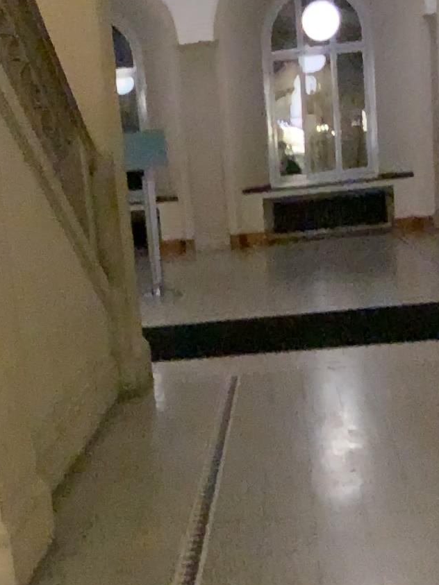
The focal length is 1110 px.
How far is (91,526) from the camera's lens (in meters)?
4.27

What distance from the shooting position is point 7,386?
12.8 ft

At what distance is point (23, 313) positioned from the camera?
15.1ft

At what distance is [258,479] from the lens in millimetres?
4683

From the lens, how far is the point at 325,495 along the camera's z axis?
443 centimetres
